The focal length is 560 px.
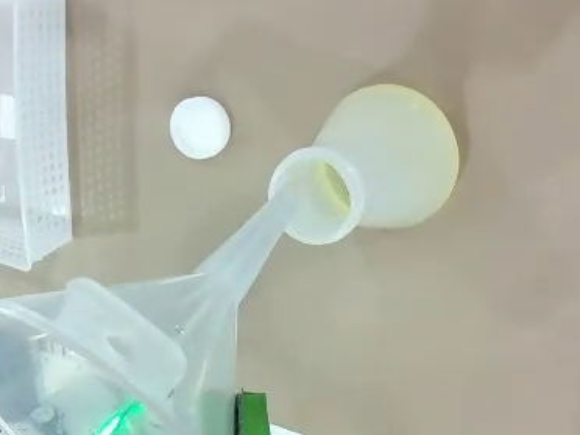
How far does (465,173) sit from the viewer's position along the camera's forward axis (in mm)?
401

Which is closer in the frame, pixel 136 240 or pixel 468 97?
pixel 468 97

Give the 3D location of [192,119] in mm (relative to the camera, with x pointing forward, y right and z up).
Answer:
(473, -81, 85)

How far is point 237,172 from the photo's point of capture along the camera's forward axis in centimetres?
47.7

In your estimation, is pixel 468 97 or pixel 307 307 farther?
pixel 307 307

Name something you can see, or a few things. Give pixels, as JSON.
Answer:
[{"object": "flask", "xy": [376, 156]}, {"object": "funnel", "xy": [89, 351]}]

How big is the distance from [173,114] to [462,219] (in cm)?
25.3

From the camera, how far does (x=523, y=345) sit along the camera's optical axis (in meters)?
0.41

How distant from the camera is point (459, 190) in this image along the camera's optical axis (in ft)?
1.33

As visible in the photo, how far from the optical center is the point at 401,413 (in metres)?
0.47

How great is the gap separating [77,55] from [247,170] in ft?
0.70

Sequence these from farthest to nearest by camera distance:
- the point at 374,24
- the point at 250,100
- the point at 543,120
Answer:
the point at 250,100 > the point at 374,24 > the point at 543,120

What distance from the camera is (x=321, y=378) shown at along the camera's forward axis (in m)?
0.49

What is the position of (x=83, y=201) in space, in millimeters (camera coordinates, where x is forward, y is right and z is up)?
(555, -212, 19)

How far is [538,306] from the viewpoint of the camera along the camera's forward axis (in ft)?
1.31

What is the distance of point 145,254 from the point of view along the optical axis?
0.54 m

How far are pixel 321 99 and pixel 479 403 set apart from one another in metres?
0.28

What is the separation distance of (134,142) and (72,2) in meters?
0.16
